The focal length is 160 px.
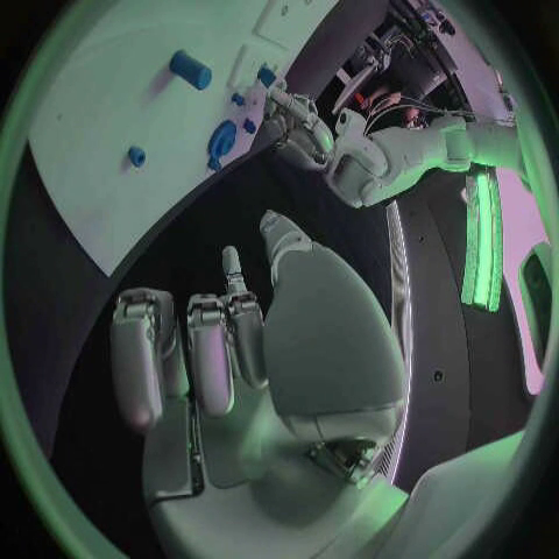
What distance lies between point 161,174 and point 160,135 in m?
0.052

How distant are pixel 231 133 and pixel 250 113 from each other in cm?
7.4

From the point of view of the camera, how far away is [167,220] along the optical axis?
0.261 meters

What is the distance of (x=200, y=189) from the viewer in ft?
1.026

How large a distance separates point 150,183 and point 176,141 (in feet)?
0.176

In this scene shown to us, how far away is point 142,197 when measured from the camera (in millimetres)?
149

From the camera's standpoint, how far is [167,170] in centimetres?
16.4

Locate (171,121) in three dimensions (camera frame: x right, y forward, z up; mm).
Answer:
(-111, 114, 136)

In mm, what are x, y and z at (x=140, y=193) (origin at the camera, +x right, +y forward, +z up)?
(-167, 141, 85)

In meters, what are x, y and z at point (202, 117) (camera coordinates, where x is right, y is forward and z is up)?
(-0.096, 0.151, 0.170)

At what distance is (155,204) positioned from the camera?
18.4 cm

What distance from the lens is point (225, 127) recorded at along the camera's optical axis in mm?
199

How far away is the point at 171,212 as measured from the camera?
10.44 inches

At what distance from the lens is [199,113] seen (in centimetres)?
14.2

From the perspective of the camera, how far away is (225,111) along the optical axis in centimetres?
18.0
